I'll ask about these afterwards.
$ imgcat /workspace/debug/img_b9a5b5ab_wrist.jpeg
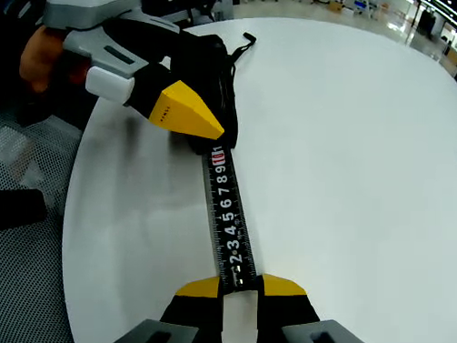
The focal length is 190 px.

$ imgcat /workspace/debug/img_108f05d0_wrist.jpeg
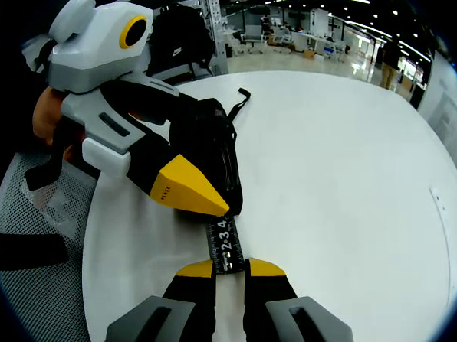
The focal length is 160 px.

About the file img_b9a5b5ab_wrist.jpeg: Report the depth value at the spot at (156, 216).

15.4 cm

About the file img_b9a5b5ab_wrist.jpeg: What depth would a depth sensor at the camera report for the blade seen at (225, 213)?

12.2 cm

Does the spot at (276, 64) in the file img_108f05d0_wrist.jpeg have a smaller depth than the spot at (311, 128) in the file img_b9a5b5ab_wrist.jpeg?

nope

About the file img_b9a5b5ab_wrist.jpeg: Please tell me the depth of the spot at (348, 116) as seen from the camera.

17.5 cm

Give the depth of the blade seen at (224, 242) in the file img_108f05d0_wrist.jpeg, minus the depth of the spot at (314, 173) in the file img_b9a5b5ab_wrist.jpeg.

-4.3 cm

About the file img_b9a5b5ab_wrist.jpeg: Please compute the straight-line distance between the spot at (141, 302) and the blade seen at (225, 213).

10.7 cm

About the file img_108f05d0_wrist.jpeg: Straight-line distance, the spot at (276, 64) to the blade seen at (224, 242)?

320.1 cm

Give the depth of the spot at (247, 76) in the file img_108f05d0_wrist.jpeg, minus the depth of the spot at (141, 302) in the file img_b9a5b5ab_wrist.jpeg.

26.2 cm

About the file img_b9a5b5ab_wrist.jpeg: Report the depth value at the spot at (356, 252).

11.6 cm

